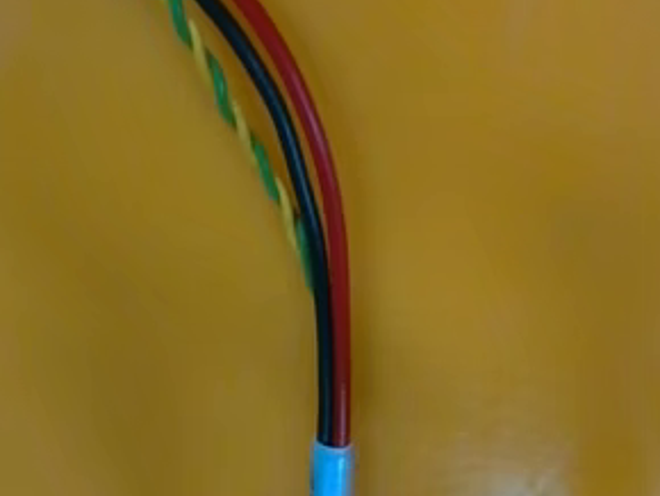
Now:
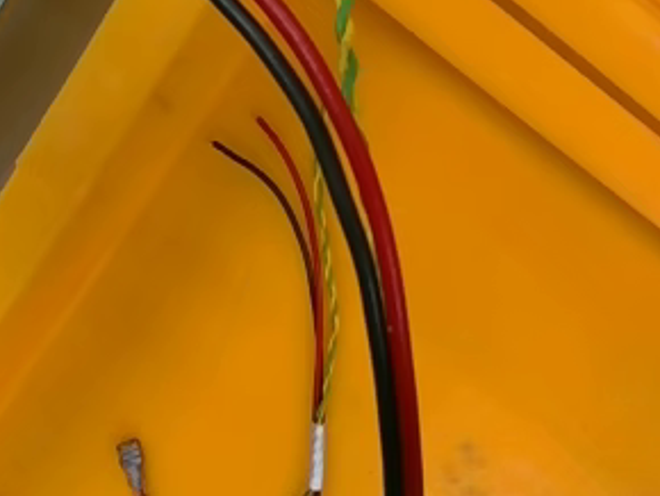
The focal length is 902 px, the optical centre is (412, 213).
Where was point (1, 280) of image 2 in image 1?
out of view
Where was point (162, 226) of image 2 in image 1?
out of view
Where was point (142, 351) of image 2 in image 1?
out of view
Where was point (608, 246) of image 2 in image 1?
out of view
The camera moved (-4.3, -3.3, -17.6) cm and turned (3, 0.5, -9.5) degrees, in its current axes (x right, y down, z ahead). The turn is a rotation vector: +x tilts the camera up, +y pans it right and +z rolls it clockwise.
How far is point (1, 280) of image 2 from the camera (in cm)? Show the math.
Match in image 1: out of view, so can't triangulate
Depth ≈ 21.0 cm
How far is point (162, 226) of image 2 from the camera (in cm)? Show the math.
Match in image 1: out of view, so can't triangulate
Depth ≈ 27.2 cm
